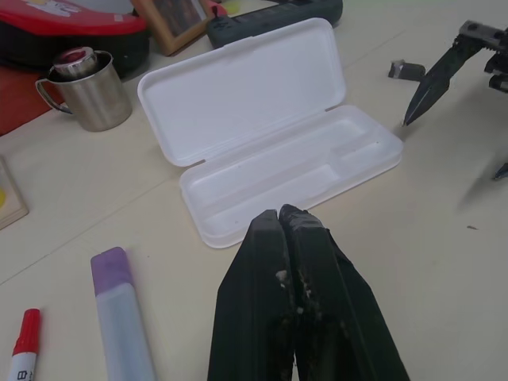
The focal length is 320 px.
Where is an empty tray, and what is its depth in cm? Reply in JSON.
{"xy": [294, 178], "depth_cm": 30.1}
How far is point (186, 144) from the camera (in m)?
0.300
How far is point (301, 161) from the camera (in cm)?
31.5
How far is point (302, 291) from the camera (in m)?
0.063
